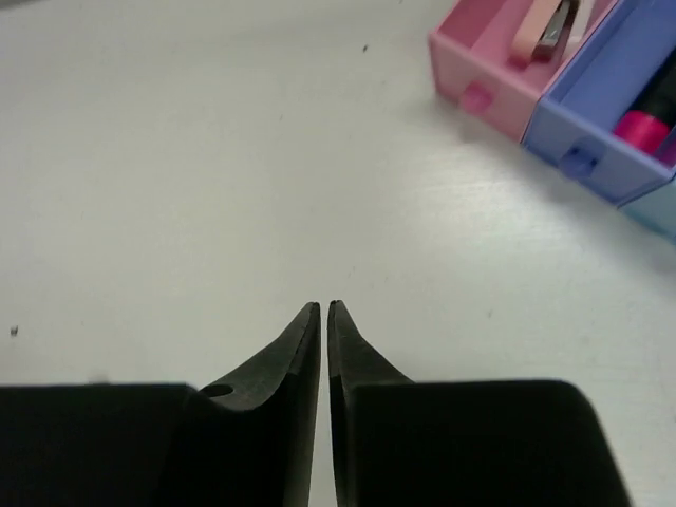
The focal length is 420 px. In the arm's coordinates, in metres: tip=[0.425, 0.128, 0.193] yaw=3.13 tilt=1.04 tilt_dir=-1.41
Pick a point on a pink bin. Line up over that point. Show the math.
Pink bin: pixel (477, 76)
Where the gripper would land: (395, 313)
Offset right in the picture ~ 0.063 m
Offset up in the picture ~ 0.141 m
Picture right, in the arm's axes = (cos(yaw), sin(yaw)) = (cos(3.13), sin(3.13)) = (-1.000, 0.012)
Picture up, in the arm's axes = (-sin(yaw), cos(yaw)) = (-0.012, -1.000)
Move = offset right * picture right + offset up * picture up = 0.063 * (-1.000, 0.012) + 0.141 * (-0.012, -1.000) = (-0.065, -0.140) m
Goal = tip + move = (0.425, 0.128) + (-0.065, -0.140) = (0.360, -0.012) m
Distance to move = sqrt((-0.065)**2 + (-0.140)**2) = 0.154 m
Lined up before moving (within 0.02 m)? 0.154 >= 0.02, so no
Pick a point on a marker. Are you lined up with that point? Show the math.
Marker: pixel (649, 120)
Where the gripper would land: (395, 313)
Offset right in the picture ~ 0.163 m
Offset up in the picture ~ 0.115 m
Picture right, in the arm's axes = (cos(yaw), sin(yaw)) = (cos(3.13), sin(3.13)) = (-1.000, 0.012)
Picture up, in the arm's axes = (-sin(yaw), cos(yaw)) = (-0.012, -1.000)
Move = offset right * picture right + offset up * picture up = 0.163 * (-1.000, 0.012) + 0.115 * (-0.012, -1.000) = (-0.164, -0.113) m
Goal = tip + move = (0.425, 0.128) + (-0.164, -0.113) = (0.261, 0.015) m
Distance to move = sqrt((-0.164)**2 + (-0.113)**2) = 0.199 m
Lined up (within 0.02 m)? 0.199 >= 0.02, so no
